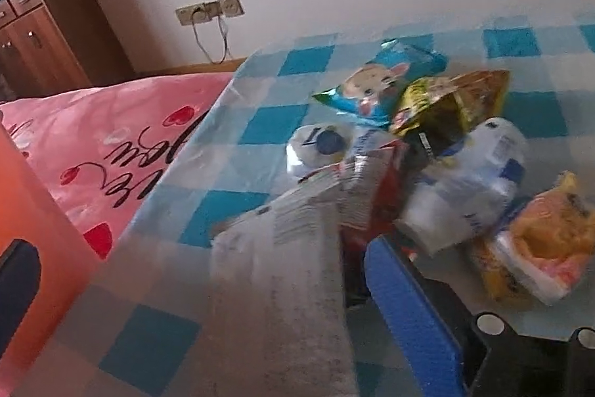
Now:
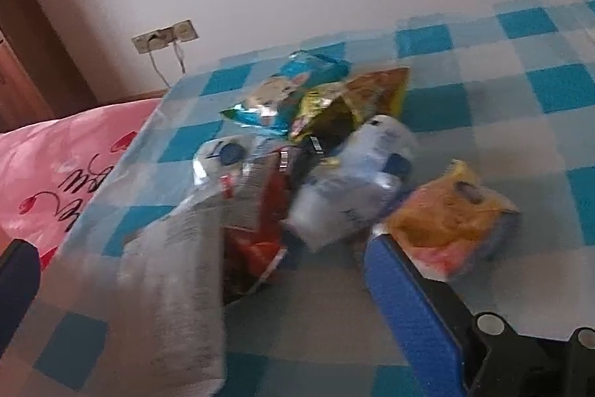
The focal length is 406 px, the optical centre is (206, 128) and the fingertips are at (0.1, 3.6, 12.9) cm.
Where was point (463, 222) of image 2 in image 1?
[577, 235]
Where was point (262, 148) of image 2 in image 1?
[367, 140]
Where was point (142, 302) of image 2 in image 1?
[251, 304]
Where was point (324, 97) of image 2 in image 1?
[432, 92]
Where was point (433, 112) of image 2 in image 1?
[529, 118]
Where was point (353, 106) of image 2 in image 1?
[463, 104]
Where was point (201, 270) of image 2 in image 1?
[328, 273]
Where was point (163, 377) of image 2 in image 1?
[284, 391]
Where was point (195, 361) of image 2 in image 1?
[324, 375]
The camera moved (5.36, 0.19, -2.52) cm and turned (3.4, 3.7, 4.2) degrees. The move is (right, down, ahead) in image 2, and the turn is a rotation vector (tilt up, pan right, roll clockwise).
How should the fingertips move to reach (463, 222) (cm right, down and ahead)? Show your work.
Same point in image 1: (577, 235)
Lens distortion: too large to triangulate
Estimated depth ≈ 16.7 cm
Right of the camera ≈ 12.7 cm
Down from the camera ≈ 4.6 cm
Offset = (right, down, depth) − fingertips = (12.7, 4.6, 16.7) − (0.1, 3.6, 12.9) = (12.6, 1.0, 3.8) cm
Between the fingers? no
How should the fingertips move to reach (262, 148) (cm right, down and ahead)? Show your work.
Same point in image 1: (367, 140)
Lens distortion: too large to triangulate
Estimated depth ≈ 30.0 cm
Right of the camera = (x − centre x) × depth / focal length = (262 − 206) × 30.0 / 406 = 4.1 cm
Down from the camera = (y − centre y) × depth / focal length = (148 − 128) × 30.0 / 406 = 1.5 cm
Offset = (right, down, depth) − fingertips = (4.1, 1.5, 30.0) − (0.1, 3.6, 12.9) = (4.0, -2.1, 17.1) cm
Between the fingers? no
